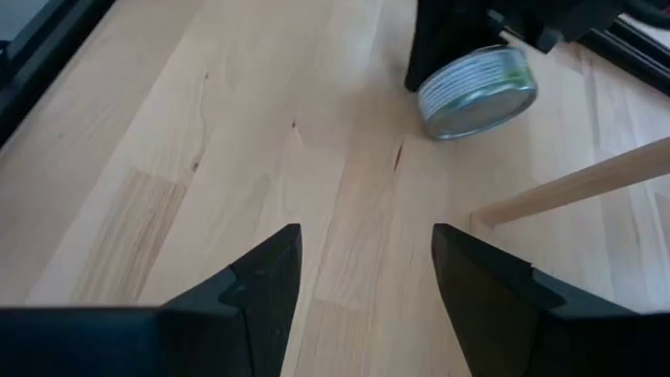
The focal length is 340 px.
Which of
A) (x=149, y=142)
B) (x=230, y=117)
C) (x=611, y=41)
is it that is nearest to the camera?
(x=149, y=142)

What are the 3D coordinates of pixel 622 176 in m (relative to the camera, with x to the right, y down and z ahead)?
(0.158, -0.007, 0.183)

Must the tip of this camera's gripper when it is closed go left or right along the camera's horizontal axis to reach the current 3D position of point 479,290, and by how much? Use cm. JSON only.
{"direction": "right", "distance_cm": 2.4}

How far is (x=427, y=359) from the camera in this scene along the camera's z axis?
228 mm

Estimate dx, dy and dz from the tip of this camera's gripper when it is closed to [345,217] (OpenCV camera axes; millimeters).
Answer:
(0, 2, 136)

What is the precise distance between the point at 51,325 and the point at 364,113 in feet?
0.877

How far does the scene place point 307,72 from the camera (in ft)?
0.918

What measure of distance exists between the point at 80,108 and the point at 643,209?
0.536 metres

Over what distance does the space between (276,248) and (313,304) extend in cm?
14.1

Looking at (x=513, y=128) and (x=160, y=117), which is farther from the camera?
(x=513, y=128)

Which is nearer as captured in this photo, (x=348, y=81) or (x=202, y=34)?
(x=202, y=34)

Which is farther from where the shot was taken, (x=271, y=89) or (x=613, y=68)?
(x=613, y=68)

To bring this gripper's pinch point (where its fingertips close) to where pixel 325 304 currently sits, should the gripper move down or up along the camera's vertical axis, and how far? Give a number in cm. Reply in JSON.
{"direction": "down", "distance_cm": 5.5}

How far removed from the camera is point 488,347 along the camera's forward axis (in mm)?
76

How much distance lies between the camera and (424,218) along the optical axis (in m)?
0.269

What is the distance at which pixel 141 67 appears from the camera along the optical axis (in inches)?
9.10

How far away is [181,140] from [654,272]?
1.510ft

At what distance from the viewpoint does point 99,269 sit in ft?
0.597

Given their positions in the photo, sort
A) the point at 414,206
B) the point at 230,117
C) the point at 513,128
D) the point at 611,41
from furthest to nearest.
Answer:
the point at 611,41
the point at 513,128
the point at 414,206
the point at 230,117

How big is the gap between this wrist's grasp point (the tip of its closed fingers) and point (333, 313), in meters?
0.125

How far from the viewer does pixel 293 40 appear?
288 millimetres

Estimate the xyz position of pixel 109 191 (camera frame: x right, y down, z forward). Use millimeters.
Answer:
(-129, 2, 197)

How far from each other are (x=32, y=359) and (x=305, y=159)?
217mm

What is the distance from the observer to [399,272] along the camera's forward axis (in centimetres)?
24.4

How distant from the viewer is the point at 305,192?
241 millimetres

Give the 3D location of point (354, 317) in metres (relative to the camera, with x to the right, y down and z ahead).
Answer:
(0.015, 0.084, 0.221)

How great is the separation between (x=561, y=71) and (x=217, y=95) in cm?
41.6
